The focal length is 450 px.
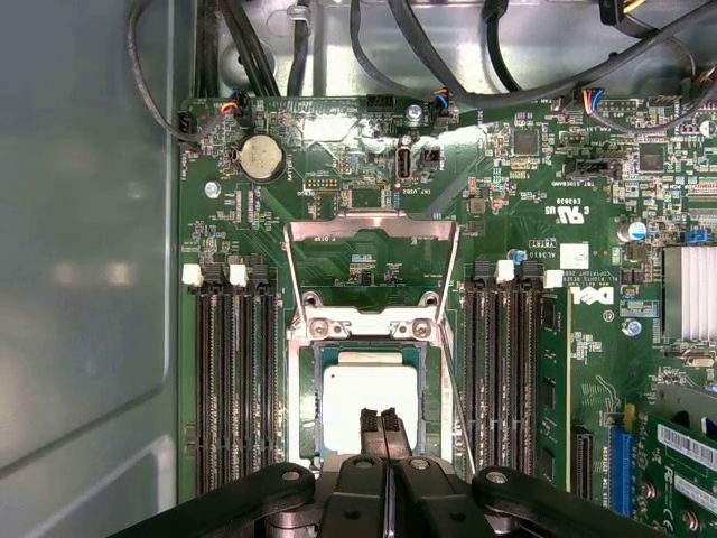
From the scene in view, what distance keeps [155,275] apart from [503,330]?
0.159m

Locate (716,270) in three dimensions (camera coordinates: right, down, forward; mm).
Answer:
(159, -3, 194)

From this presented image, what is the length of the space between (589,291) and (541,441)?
72mm

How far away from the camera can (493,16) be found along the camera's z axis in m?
0.213

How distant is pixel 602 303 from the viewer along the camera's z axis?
0.678 feet

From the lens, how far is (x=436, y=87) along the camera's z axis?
0.224 meters

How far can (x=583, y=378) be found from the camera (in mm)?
207

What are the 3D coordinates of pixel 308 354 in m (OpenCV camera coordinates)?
(-0.022, 0.036, 0.208)

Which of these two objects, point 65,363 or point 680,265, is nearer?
point 65,363

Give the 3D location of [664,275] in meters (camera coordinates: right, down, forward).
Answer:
(0.144, -0.001, 0.206)

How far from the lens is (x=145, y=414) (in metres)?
0.185

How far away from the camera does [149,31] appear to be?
0.186 m

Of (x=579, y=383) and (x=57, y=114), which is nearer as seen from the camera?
(x=57, y=114)

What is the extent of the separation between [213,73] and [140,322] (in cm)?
13.2

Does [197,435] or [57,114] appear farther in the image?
[197,435]

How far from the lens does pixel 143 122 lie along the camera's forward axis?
0.185 meters

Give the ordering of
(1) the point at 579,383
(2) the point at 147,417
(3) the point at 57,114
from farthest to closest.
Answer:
(1) the point at 579,383 > (2) the point at 147,417 > (3) the point at 57,114

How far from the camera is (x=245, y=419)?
0.209 meters

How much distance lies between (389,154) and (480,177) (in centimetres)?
4.4

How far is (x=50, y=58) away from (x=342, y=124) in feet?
0.380

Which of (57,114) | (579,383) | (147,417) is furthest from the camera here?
(579,383)

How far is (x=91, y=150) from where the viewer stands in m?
0.151

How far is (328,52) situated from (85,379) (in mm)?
185
